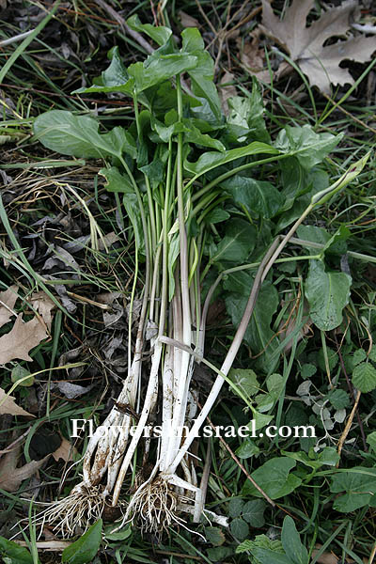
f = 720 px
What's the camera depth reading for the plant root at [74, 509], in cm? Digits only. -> 70.3
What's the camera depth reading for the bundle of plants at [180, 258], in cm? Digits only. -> 71.7
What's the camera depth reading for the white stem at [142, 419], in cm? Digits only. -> 71.6
